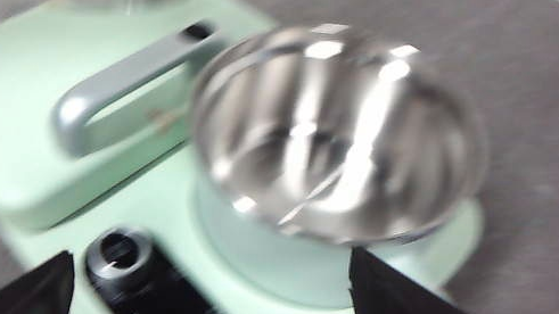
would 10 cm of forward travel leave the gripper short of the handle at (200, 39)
Yes
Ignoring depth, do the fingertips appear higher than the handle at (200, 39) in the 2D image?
No
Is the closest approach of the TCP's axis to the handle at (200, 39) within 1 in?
Yes
